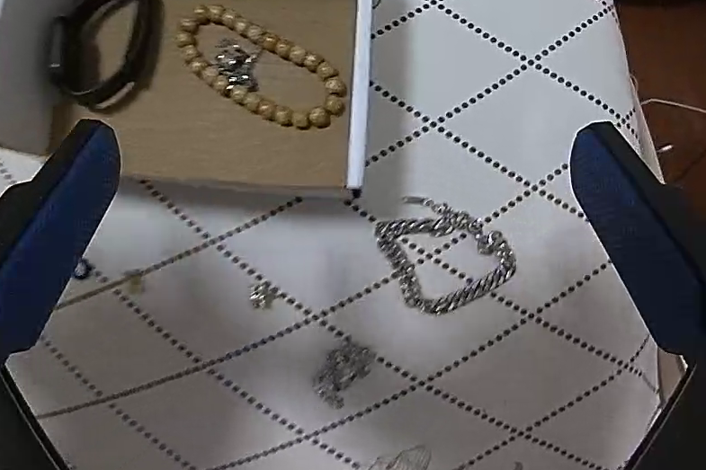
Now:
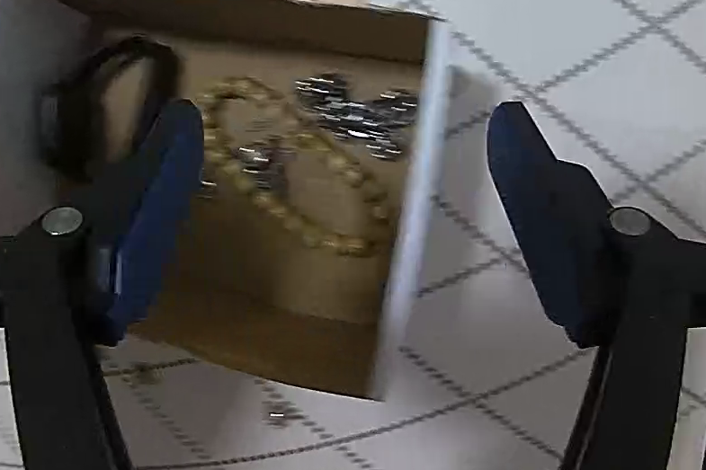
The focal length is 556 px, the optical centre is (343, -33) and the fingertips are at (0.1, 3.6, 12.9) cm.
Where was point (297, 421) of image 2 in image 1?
[281, 300]
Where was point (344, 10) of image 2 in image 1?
out of view
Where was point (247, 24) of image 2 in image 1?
out of view
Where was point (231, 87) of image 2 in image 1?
[206, 13]
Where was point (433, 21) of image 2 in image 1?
out of view
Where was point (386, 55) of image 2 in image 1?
out of view
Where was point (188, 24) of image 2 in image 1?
out of view
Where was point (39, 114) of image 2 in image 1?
[46, 45]
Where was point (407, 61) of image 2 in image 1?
out of view
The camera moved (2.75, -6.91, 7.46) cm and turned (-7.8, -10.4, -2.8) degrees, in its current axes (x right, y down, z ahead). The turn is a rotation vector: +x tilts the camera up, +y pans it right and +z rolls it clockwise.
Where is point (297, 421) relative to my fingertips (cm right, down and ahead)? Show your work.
Same point in image 1: (281, 300)
Lens distortion: too large to triangulate
Depth ~ 18.0 cm
Right of the camera ~ -2.0 cm
Down from the camera ~ 19.7 cm
Offset = (right, down, depth) - fingertips = (-2.0, 19.7, 18.0) - (0.1, 3.6, 12.9) = (-2.1, 16.1, 5.1) cm
If I closed now, would that point be between the fingertips? no
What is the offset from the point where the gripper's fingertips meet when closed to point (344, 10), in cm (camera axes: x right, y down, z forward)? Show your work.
Same point in image 1: out of view, so can't triangulate
Depth ~ 16.9 cm
Right of the camera = (x - centre x) * depth / focal length = (344 - 343) * 16.9 / 556 = 0.0 cm
Down from the camera = (y - centre y) * depth / focal length = (10 - (-33)) * 16.9 / 556 = 1.3 cm
Offset = (right, down, depth) - fingertips = (0.0, 1.3, 16.9) - (0.1, 3.6, 12.9) = (-0.1, -2.3, 4.0) cm
If I closed now, would that point be between the fingertips? no
